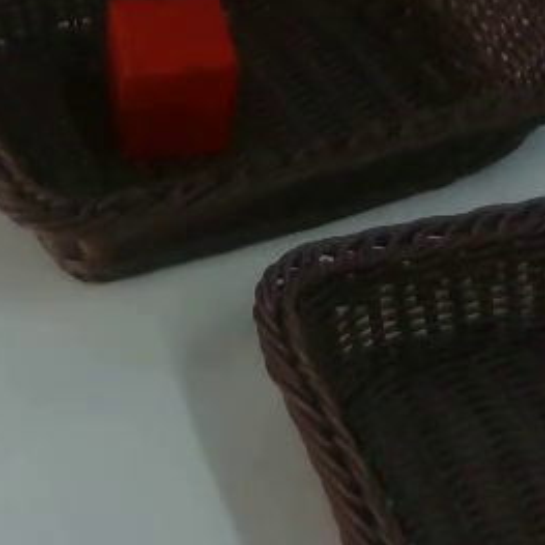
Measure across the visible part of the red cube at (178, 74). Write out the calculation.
Actual span ≈ 5.3 cm
Endpoints: (110, 80), (236, 70)
Span in pixels = √((236 − 110)² + (80 − 70)²) = 126 px
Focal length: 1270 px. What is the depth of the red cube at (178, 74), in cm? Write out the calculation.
Distance = focal length × actual span / span in pixels = 1270 × 5.3 / 126 = 53.4 cm
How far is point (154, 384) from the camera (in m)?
0.526
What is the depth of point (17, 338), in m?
0.537
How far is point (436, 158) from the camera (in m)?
0.543
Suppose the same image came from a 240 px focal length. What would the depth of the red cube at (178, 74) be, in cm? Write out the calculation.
Distance = focal length × actual span / span in pixels = 240 × 5.3 / 126 = 10.1 cm
